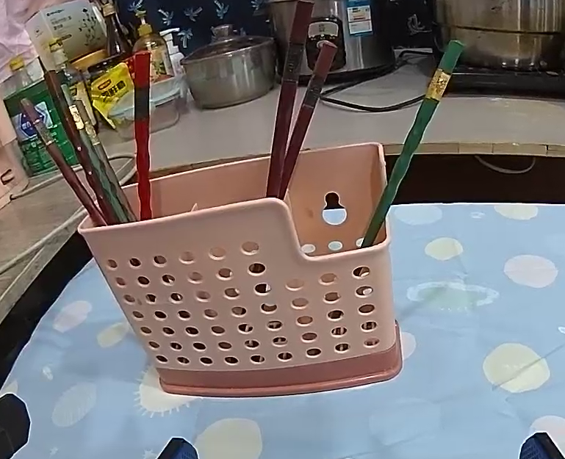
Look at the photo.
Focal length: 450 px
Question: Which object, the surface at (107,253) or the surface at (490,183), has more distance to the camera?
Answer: The surface at (490,183), by depth.

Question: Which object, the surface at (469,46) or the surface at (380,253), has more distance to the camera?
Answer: The surface at (469,46), by depth.

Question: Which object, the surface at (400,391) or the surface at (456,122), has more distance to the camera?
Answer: The surface at (456,122), by depth.

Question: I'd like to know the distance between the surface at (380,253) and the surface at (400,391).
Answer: approx 10.1 centimeters

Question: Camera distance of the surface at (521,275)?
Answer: Estimated at 34.5 centimeters.

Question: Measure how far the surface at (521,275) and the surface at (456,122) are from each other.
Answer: Around 31.7 centimeters, point to point.

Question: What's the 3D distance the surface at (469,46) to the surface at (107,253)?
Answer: Roughly 66.8 centimeters in a straight line.

